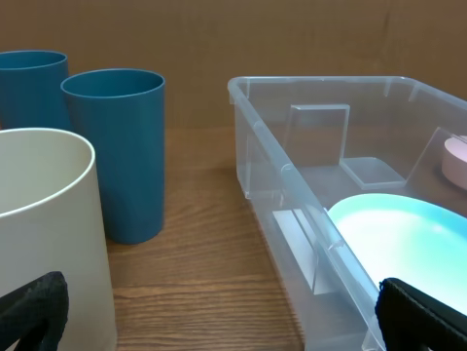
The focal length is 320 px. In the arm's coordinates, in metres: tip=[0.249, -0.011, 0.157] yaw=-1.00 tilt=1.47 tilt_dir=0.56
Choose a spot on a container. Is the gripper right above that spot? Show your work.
Container: at (343, 136)
Where the gripper would land: below the picture
Gap right in the picture: about 0.181 m
Gap up in the picture: about 0.360 m
Picture right, in the arm's axes = (cos(yaw), sin(yaw)) = (cos(-1.00), sin(-1.00)) = (0.540, -0.841)
Picture up, in the arm's axes = (-sin(yaw), cos(yaw)) = (0.841, 0.540)
Move = gap right * picture right + gap up * picture up = 0.181 * (0.540, -0.841) + 0.360 * (0.841, 0.540) = (0.400, 0.042) m
Goal = tip + move = (0.249, -0.011) + (0.400, 0.042) = (0.649, 0.031) m
Length of the move = sqrt(0.400^2 + 0.042^2) = 0.402 m
Lined up (within 0.02 m)? 0.402 >= 0.02, so no
